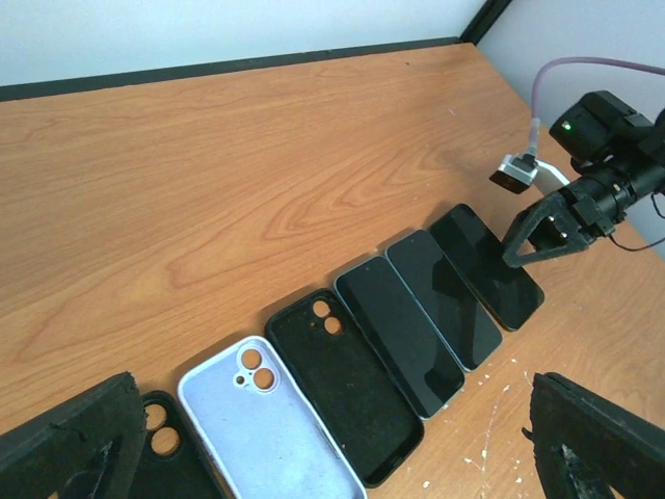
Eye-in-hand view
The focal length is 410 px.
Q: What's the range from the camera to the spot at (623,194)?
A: I'd estimate 42.5cm.
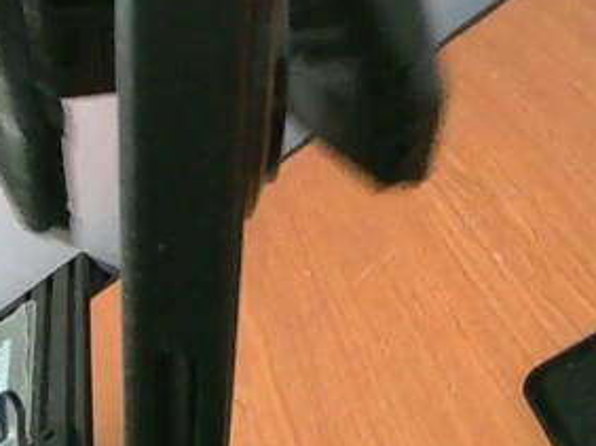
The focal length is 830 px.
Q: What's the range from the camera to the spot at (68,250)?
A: I'd estimate 78.5cm.
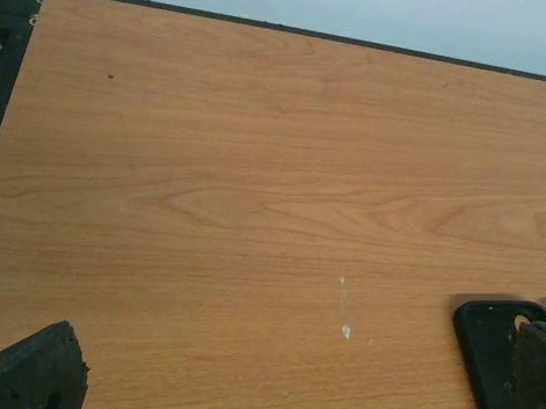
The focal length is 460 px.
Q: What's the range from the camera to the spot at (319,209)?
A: I'd estimate 33.1cm.
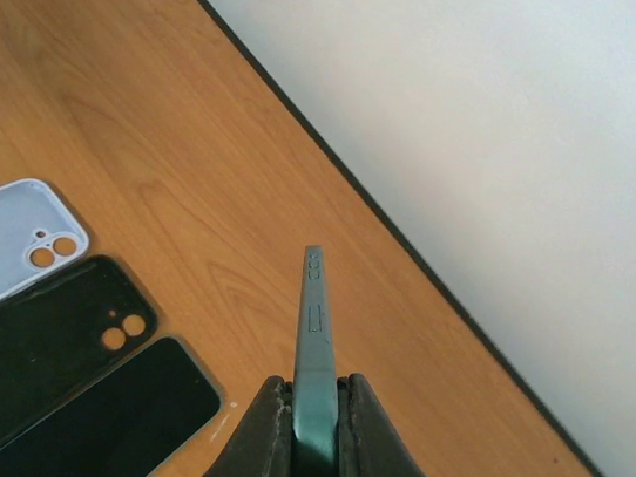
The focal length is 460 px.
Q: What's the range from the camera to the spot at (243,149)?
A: I'd estimate 46.9cm.
